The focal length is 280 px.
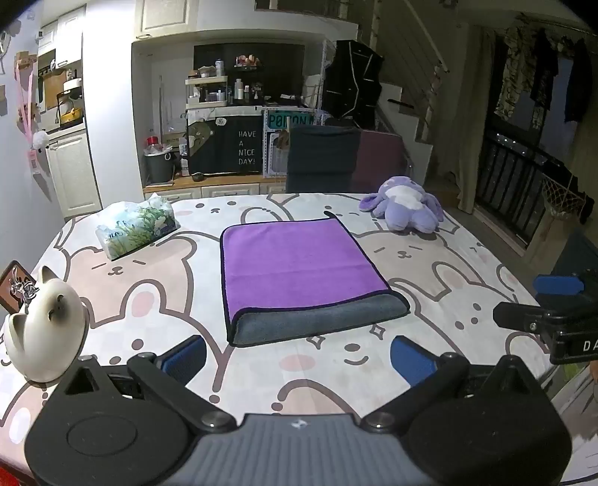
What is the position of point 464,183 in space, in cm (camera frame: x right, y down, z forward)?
(188.8, -100.4, 263.0)

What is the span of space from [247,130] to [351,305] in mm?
2010

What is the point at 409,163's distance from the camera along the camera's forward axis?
2357 millimetres

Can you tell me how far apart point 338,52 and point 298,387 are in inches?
86.26

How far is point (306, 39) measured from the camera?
170.7 centimetres

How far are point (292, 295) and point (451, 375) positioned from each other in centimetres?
39.8

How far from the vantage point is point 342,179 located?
4.829 feet

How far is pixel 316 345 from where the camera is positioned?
15.63 inches

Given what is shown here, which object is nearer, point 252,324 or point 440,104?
point 252,324

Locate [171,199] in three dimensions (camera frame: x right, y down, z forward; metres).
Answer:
(-1.062, -0.615, 2.122)

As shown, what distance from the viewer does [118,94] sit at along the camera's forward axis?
1433 mm

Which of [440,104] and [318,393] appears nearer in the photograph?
[318,393]

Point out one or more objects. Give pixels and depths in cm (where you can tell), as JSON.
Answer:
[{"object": "table", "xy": [449, 268], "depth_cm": 57.4}, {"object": "white cat figurine", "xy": [44, 328]}, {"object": "dark chair", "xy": [321, 158], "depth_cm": 135.3}, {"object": "purple towel", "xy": [300, 266], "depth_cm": 53.2}, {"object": "purple plush toy", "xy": [406, 208], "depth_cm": 65.3}, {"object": "tissue pack", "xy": [137, 229], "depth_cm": 51.6}]

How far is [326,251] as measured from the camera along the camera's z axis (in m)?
0.58

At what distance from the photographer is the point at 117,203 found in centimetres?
51.8

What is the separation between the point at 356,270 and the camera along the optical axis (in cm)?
53.7

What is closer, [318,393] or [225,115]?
[318,393]

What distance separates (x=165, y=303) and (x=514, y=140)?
3.20m
